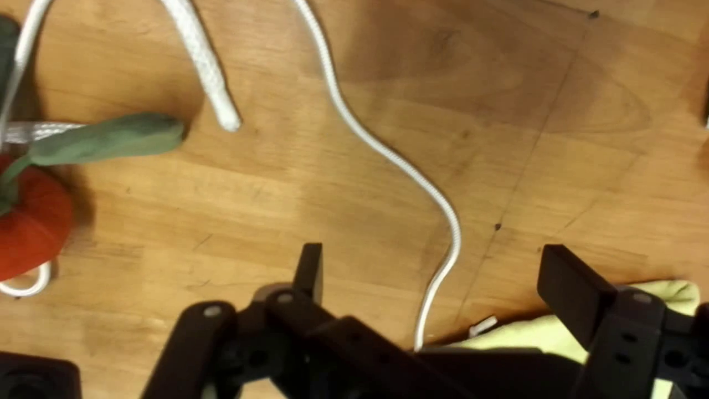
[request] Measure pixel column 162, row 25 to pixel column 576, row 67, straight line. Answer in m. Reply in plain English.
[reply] 0.260 m
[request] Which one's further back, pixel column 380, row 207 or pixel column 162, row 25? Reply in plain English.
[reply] Farther: pixel column 380, row 207
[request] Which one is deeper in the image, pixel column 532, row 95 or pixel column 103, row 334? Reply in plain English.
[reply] Pixel column 103, row 334 is further away.
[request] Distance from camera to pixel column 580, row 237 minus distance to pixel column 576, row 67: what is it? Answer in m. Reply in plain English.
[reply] Estimated 0.062 m.
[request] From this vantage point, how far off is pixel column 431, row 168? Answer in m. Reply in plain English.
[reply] Its depth is about 0.292 m.
